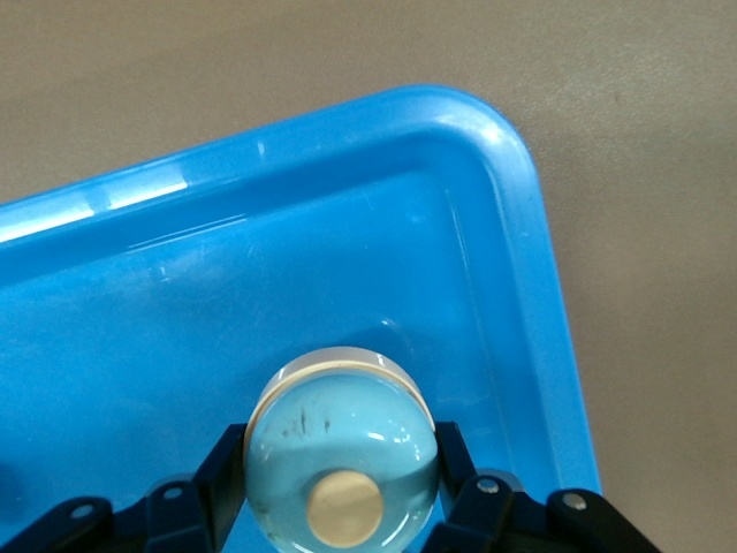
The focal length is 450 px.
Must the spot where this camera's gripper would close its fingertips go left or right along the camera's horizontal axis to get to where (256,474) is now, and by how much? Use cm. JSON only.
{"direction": "left", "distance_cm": 2.1}

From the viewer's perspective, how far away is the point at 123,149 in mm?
168

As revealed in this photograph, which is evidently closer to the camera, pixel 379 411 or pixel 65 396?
pixel 379 411

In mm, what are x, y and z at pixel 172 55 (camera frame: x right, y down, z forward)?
(-73, -82, 162)

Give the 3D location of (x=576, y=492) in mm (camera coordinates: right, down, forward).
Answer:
(48, 51, 104)

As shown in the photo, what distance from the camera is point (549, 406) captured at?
5.75 inches

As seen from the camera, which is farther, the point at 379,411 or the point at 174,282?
the point at 174,282

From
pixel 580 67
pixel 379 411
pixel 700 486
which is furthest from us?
pixel 700 486

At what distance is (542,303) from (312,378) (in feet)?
0.25

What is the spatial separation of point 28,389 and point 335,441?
148 mm

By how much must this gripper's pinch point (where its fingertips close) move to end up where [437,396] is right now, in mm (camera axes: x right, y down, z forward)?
(37, -13, 13)

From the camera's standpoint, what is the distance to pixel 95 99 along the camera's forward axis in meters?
0.17

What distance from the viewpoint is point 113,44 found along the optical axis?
16.2 cm

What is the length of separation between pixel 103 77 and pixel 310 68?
0.08m

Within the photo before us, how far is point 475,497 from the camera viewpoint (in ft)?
0.35

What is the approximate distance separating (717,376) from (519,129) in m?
0.12

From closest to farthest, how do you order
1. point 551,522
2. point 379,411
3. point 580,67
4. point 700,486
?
point 551,522, point 379,411, point 580,67, point 700,486

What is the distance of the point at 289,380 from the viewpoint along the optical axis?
140 mm

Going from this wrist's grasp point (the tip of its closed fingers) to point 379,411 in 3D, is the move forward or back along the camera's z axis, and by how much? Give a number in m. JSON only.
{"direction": "back", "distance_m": 0.038}

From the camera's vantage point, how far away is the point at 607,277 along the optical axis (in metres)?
0.17

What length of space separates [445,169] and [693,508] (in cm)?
17.5

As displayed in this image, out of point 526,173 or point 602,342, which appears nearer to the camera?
point 526,173

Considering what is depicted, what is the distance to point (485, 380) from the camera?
0.572 feet

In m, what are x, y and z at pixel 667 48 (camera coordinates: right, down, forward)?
(0.104, -0.081, 0.156)

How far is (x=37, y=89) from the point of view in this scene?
0.544 ft

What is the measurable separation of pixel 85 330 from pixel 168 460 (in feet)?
0.21

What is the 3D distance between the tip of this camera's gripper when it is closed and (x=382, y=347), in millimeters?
38
